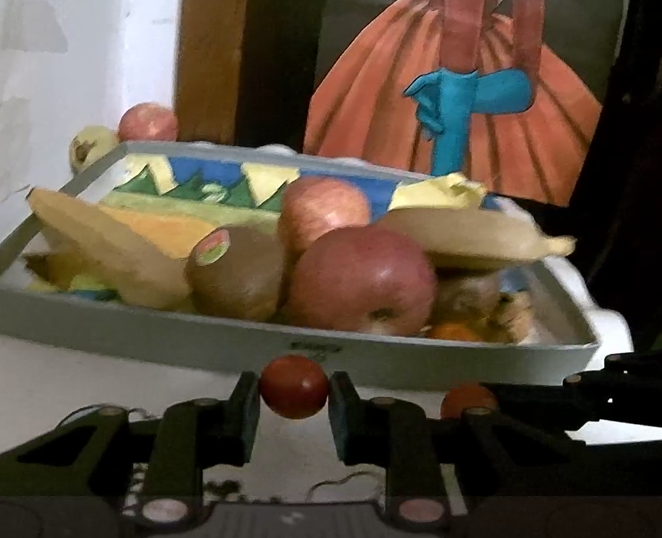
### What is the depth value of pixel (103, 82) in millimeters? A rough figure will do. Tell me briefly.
Around 398 millimetres.

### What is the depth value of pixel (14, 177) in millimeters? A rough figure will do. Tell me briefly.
Around 266 millimetres.

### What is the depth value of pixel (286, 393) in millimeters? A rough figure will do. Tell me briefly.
Around 144 millimetres.

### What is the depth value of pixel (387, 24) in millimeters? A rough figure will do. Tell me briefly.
Around 644 millimetres.

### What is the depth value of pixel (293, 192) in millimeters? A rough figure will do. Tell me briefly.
Around 262 millimetres.

